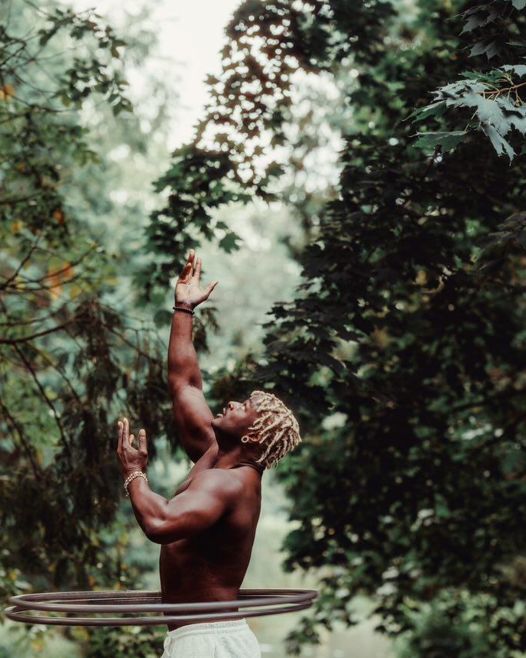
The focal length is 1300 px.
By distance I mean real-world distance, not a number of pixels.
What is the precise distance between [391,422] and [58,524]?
11.3 ft

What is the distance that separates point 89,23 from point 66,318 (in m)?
2.42

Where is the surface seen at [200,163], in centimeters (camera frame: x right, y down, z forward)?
(-49, -130, 1033)

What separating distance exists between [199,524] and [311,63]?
617 centimetres

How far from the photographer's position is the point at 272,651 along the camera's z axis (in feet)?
107

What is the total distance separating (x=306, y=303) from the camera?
8.98 m

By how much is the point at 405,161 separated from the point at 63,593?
4.92 meters

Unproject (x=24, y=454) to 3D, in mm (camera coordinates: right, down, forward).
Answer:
(-1959, 1023, 10558)

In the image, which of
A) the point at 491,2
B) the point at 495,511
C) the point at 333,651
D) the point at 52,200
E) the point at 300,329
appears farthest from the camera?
the point at 333,651

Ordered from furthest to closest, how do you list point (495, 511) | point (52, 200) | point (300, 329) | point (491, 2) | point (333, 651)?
1. point (333, 651)
2. point (495, 511)
3. point (52, 200)
4. point (300, 329)
5. point (491, 2)

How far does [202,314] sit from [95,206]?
14.7 metres

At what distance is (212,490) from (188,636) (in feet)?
2.12

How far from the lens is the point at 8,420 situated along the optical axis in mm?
10129

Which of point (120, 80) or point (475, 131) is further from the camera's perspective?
point (120, 80)

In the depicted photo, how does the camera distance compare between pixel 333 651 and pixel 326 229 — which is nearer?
pixel 326 229

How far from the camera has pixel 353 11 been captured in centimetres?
1074

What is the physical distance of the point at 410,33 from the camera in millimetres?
15637

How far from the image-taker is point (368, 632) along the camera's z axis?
4258 centimetres

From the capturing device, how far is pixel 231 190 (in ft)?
33.2

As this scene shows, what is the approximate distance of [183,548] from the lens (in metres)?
5.60

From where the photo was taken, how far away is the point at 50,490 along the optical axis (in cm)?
966

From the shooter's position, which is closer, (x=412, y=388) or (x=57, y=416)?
(x=57, y=416)

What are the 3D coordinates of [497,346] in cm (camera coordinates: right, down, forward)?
(218, 17, 1220)
